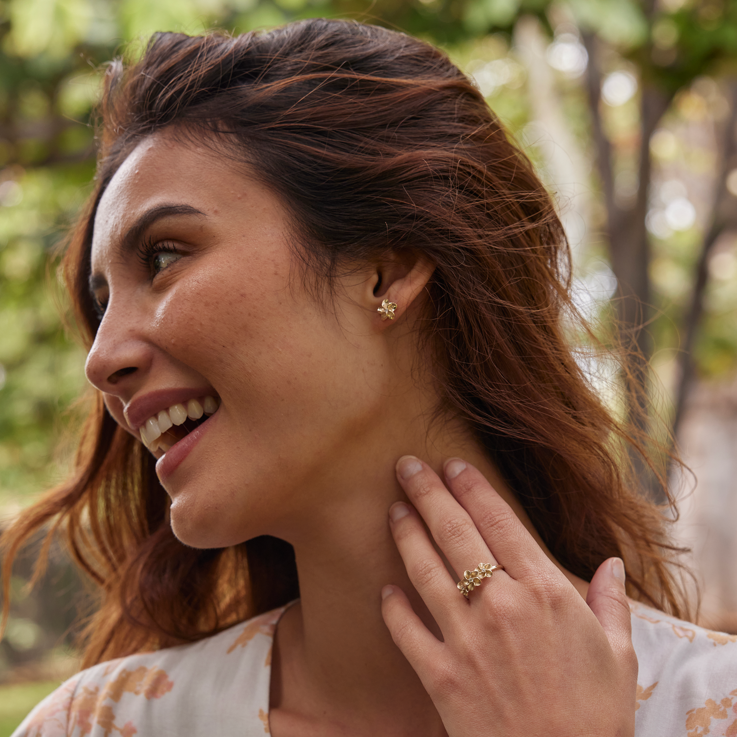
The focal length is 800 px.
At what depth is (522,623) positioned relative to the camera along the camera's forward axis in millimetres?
1402

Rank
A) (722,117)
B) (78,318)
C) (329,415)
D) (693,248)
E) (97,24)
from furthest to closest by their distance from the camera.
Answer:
1. (693,248)
2. (722,117)
3. (97,24)
4. (78,318)
5. (329,415)

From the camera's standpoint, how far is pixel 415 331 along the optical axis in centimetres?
171

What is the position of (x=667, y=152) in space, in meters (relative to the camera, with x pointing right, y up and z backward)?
(3.66, 2.65, -9.80)

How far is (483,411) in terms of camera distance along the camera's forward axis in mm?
1763

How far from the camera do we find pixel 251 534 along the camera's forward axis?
5.33 feet

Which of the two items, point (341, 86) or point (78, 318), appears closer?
point (341, 86)

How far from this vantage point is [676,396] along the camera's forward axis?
5.76 m

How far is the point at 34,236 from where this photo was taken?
4.62 meters

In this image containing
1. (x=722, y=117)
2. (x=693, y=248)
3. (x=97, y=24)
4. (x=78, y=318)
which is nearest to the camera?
(x=78, y=318)

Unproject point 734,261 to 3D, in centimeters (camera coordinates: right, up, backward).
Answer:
(501, 146, -1096)

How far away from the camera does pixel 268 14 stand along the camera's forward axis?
10.7 feet

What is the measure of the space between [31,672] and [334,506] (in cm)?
515

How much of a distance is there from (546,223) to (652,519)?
2.65 ft

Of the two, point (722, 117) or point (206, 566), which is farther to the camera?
point (722, 117)

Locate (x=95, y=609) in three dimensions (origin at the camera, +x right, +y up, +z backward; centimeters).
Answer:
(-113, -100, -331)

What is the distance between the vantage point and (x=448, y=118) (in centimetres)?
176

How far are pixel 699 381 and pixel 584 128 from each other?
3864 millimetres

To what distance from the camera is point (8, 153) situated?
4598 millimetres

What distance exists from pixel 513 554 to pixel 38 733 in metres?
1.19

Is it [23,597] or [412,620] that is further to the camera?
[23,597]

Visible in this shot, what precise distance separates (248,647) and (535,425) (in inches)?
33.7

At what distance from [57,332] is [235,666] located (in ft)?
14.3
